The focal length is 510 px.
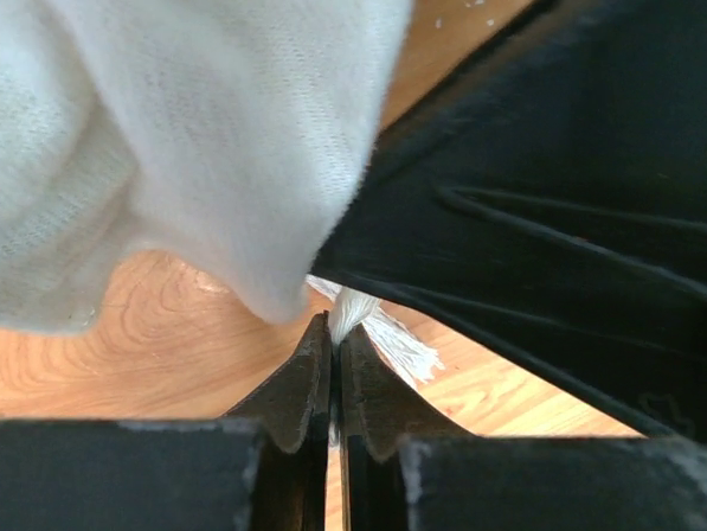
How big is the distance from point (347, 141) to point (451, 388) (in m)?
0.14

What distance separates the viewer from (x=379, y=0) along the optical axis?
0.06 metres

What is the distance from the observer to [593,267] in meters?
0.08

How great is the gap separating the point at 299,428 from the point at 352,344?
0.05m

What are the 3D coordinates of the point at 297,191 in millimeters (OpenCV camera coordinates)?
(-9, -11, 80)

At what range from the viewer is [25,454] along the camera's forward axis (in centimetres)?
3.2

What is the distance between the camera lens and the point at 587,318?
81 mm

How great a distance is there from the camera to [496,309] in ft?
0.29

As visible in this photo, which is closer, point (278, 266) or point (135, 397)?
point (278, 266)

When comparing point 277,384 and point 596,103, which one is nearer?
point 596,103

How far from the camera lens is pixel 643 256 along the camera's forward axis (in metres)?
0.07

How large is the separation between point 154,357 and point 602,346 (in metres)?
0.15

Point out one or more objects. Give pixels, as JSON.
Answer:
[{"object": "tie", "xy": [397, 346]}]

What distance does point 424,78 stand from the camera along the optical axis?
0.17 meters

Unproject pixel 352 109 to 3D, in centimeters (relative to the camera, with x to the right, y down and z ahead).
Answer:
(0.0, -2.1, 7.0)

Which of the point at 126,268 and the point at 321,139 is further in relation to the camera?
the point at 126,268

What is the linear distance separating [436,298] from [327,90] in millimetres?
41

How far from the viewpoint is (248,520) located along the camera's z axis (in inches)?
1.23
